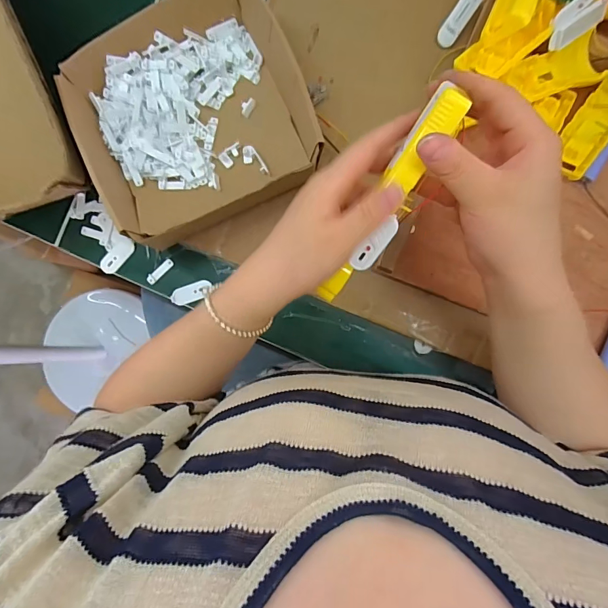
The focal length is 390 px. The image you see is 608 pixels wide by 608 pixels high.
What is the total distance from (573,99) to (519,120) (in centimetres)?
23.6

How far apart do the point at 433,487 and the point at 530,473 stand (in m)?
0.06

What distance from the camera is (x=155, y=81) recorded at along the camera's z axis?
45.7 centimetres

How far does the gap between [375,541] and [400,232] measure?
0.30 metres

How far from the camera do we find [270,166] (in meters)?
0.44

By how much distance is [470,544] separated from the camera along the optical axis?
17.5cm

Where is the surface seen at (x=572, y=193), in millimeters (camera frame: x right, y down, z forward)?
(280, -114, 410)

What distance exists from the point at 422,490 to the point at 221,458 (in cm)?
11.5

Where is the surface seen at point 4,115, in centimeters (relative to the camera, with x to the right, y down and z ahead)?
(-34.8, -21.9, 47.7)

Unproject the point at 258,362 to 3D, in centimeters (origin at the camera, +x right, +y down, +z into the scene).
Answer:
(-7.4, 9.6, 63.2)

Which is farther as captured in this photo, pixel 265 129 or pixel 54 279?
pixel 54 279

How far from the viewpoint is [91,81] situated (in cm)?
45.0

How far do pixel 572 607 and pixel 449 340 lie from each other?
0.29 metres

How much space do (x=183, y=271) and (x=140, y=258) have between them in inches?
2.23

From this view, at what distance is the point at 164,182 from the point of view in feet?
1.50

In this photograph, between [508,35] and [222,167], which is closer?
[508,35]

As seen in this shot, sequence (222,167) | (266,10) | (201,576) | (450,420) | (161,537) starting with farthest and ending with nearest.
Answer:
(222,167)
(266,10)
(450,420)
(161,537)
(201,576)

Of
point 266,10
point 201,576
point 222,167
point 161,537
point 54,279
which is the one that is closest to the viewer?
point 201,576

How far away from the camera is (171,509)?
0.665 ft

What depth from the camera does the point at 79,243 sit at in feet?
1.59

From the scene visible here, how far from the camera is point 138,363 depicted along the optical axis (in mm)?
336

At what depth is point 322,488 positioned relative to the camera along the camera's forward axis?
0.20 meters
